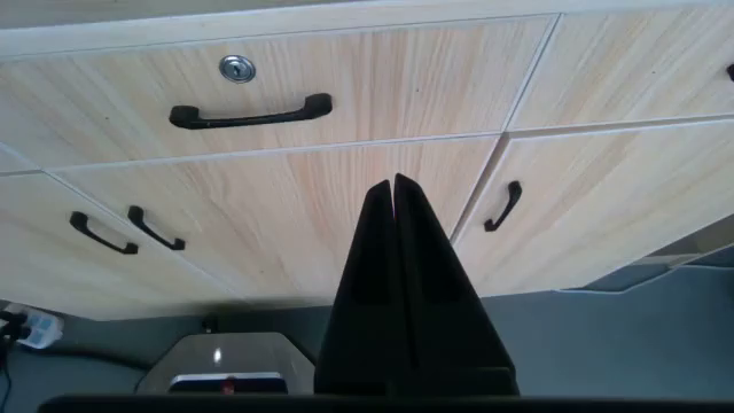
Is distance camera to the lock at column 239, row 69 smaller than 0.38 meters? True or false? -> True
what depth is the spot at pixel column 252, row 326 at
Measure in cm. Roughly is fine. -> Its depth is about 97 centimeters.
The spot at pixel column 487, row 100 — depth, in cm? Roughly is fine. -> Somewhere near 32 centimeters.
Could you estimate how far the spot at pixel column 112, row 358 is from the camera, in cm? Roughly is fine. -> Maybe 96 centimeters.
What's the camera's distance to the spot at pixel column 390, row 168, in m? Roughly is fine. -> Its depth is about 0.40 meters.
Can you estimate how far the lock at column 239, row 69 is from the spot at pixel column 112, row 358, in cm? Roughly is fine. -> roughly 103 centimeters
